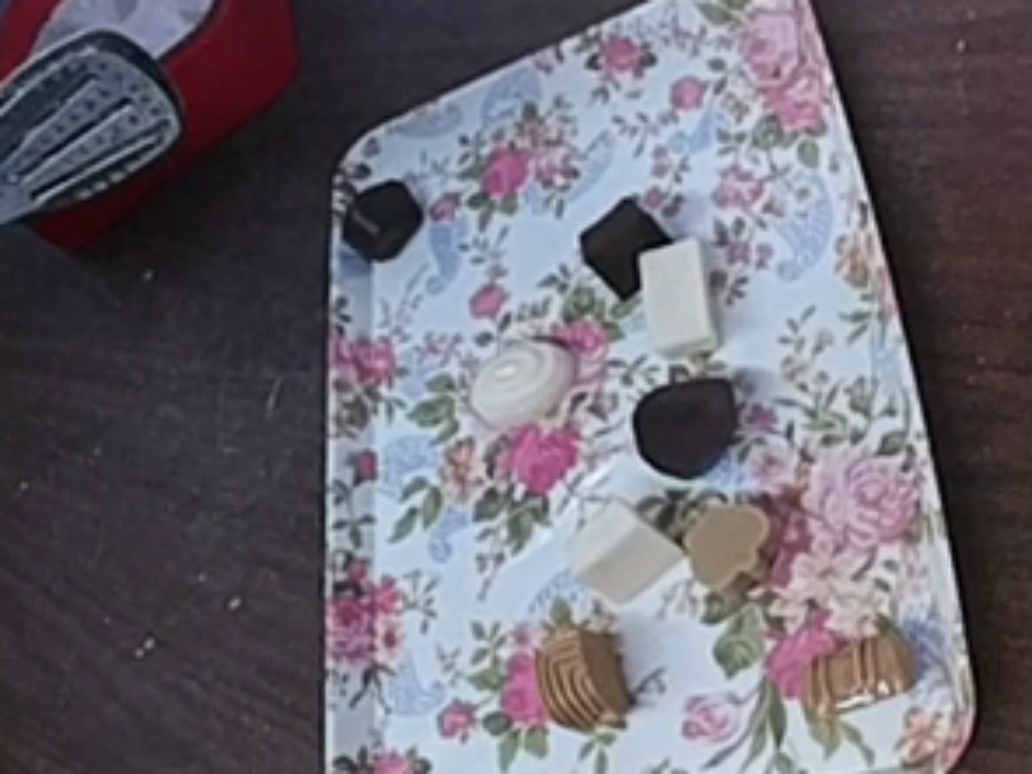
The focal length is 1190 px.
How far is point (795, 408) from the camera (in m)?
0.352
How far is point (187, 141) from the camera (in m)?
0.596
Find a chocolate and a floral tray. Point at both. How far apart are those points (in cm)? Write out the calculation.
Chocolate: at (683, 422), depth ~ 35.2 cm
Floral tray: at (690, 106), depth ~ 42.7 cm
Gap across the image ~ 10.7 cm
Depth gap = 42.7 - 35.2 = 7.5 cm
Distance = sqrt(gap across the image**2 + depth gap**2) = sqrt(10.7**2 + 7.5**2) = 13.1 cm
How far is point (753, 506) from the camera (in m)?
0.329
